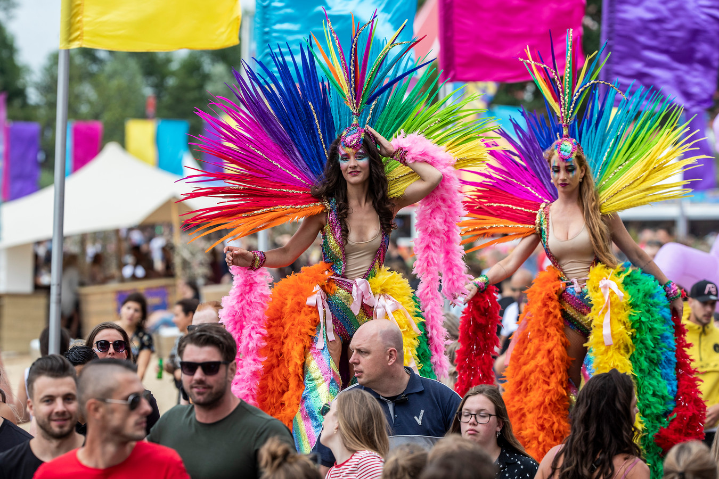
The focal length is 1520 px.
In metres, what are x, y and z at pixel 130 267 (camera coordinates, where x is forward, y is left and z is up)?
(30.55, 4.61, -0.57)

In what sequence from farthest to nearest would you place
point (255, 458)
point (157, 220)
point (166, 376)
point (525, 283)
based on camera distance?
point (157, 220) → point (166, 376) → point (525, 283) → point (255, 458)

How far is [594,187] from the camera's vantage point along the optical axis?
886 centimetres

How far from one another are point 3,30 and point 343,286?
7125cm

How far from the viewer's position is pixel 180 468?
4.73 metres

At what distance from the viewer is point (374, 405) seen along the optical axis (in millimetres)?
5551

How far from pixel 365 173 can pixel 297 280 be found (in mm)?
691

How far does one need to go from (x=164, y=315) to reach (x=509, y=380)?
14.9m

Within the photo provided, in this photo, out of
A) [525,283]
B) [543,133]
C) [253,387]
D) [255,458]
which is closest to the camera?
[255,458]

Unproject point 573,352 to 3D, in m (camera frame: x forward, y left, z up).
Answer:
(8.70, -1.22, -0.65)

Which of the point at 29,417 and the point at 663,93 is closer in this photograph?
the point at 29,417

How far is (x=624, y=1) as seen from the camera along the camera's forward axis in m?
15.3

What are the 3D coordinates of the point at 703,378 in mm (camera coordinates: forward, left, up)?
(9852, -2235, -904)

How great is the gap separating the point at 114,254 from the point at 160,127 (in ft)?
24.7

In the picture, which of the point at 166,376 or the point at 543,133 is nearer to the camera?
the point at 543,133

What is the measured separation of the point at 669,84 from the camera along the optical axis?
15391 mm

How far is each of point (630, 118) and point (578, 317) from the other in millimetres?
1495

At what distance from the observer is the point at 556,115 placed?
937cm

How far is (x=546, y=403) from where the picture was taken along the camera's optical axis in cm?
822

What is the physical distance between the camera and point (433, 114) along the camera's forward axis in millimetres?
8898

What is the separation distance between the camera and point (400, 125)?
880 centimetres

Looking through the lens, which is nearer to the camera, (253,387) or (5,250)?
(253,387)

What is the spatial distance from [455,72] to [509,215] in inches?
161
